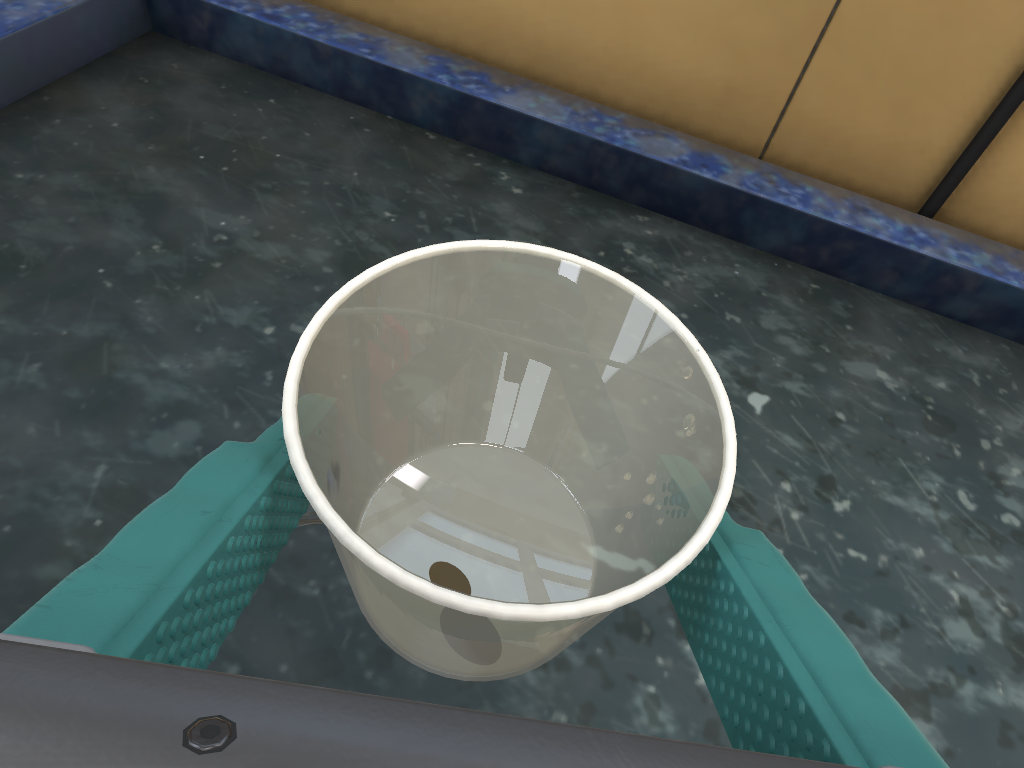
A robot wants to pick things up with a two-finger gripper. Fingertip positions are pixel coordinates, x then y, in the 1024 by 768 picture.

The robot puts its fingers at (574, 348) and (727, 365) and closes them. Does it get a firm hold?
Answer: No

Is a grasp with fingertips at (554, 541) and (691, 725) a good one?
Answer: Yes

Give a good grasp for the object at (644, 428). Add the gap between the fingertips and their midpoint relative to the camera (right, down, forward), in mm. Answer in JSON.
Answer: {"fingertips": [[580, 449], [752, 467]], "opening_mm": 50, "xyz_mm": [43, 21, 193]}

